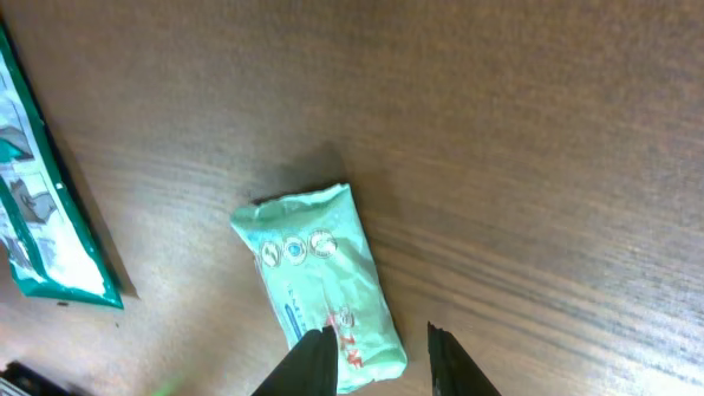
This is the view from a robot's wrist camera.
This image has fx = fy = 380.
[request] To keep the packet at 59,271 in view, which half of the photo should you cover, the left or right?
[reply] Right.
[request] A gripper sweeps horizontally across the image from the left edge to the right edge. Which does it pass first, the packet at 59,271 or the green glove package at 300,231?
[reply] The packet.
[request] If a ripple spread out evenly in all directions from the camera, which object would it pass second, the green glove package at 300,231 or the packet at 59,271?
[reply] The packet.
